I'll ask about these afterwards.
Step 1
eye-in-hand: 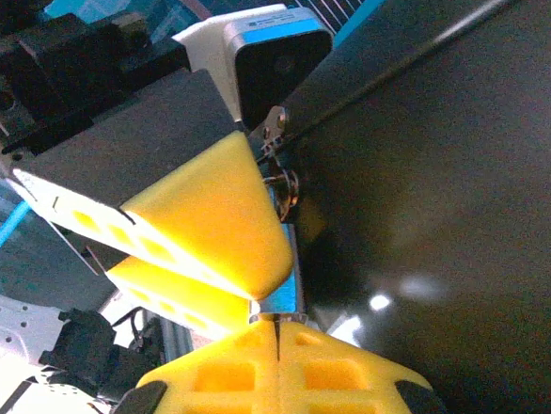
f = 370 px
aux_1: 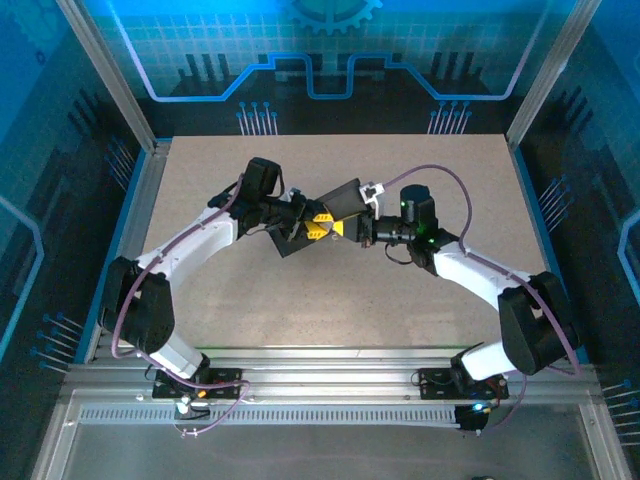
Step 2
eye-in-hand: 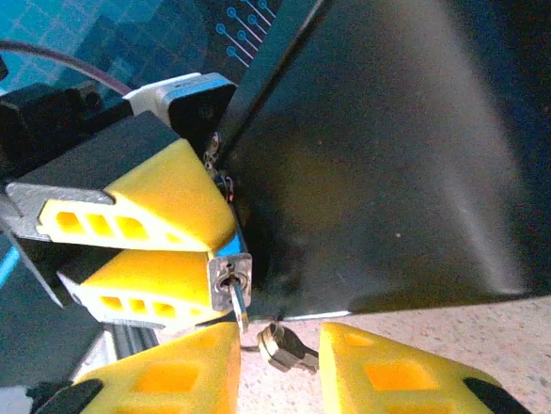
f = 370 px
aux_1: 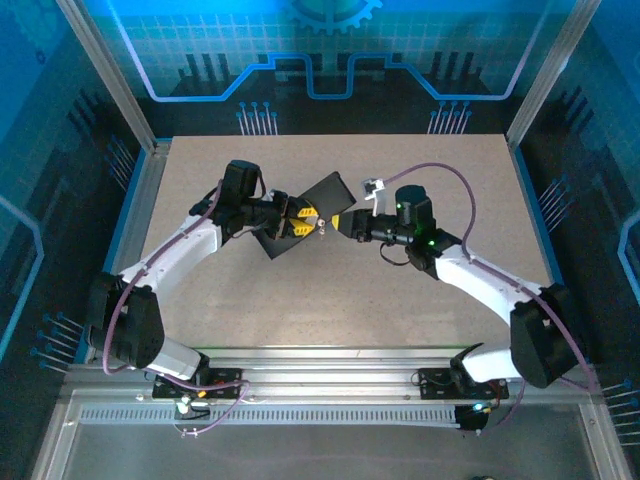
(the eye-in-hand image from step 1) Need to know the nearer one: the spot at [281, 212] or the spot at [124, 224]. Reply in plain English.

Out of the spot at [281, 212] and the spot at [124, 224], closest to the camera is the spot at [124, 224].

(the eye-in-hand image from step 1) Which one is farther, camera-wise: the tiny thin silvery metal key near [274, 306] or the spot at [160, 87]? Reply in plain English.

Of the tiny thin silvery metal key near [274, 306] and the spot at [160, 87], the one farther from the camera is the spot at [160, 87].

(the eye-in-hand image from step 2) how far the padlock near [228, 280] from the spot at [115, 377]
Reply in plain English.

Straight-line distance, the padlock near [228, 280] to the spot at [115, 377]: 63 millimeters.

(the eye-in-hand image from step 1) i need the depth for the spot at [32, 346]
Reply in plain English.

The distance from the camera to the spot at [32, 346] is 376 millimeters.

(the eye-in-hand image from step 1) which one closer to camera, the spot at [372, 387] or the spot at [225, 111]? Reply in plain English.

Comparing the spot at [372, 387] and the spot at [225, 111], the smaller distance from the camera belongs to the spot at [372, 387].

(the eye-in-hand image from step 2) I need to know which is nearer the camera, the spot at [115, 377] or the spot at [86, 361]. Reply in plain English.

Between the spot at [115, 377] and the spot at [86, 361], the lens is nearest to the spot at [115, 377].

